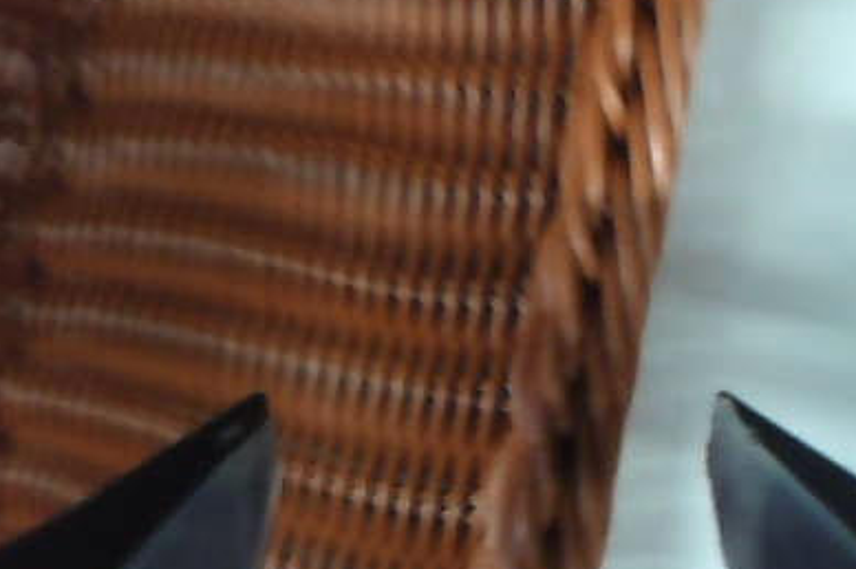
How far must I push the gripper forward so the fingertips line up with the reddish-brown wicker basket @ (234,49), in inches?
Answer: About 4.6 inches.
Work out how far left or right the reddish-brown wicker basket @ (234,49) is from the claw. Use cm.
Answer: Left 6.0 centimeters.
